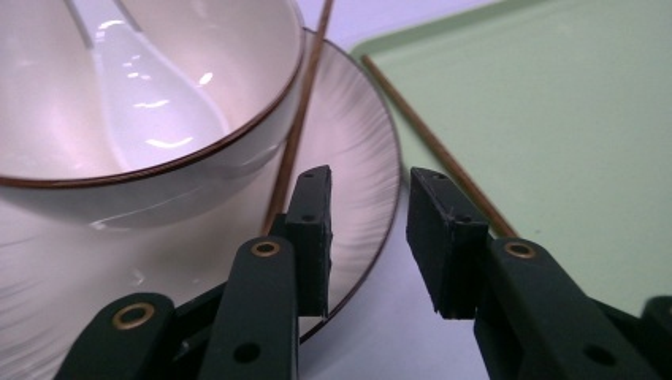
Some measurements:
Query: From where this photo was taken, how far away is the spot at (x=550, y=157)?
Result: 19.4 cm.
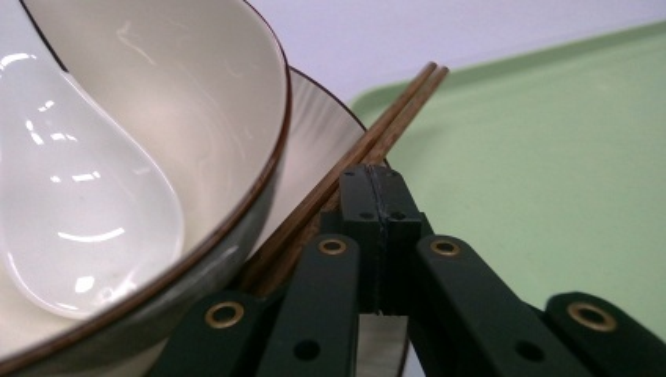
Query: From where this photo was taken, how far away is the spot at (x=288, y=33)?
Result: 21.9 cm.
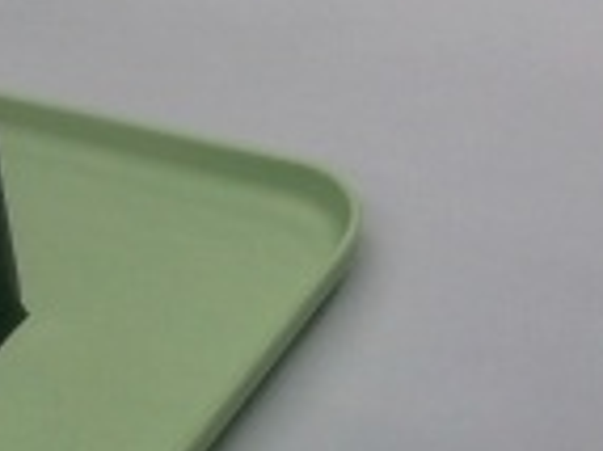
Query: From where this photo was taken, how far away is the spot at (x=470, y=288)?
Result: 24.9 cm.
